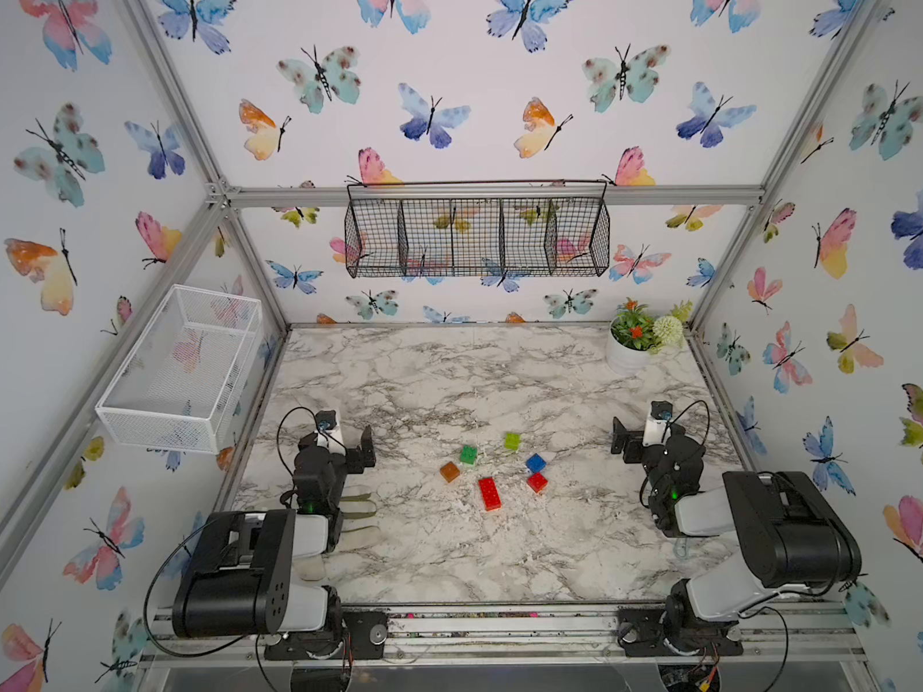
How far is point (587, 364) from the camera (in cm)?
114.9
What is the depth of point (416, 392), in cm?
108.3
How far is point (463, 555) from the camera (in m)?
0.844
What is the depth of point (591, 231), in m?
1.000
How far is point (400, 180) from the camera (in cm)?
94.9
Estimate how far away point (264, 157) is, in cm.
90.8
